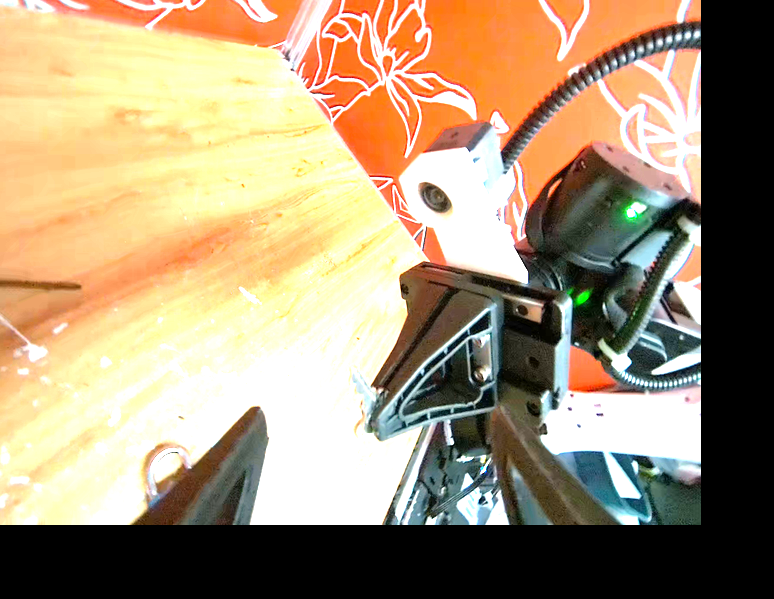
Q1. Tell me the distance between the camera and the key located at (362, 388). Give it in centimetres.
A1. 13.5 centimeters

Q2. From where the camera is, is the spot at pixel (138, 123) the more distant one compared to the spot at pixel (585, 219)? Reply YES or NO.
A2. YES

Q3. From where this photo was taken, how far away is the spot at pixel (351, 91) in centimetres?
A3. 68.0 centimeters

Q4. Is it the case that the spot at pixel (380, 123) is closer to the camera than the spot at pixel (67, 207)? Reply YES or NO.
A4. NO

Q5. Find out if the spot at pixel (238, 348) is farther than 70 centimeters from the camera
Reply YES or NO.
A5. NO

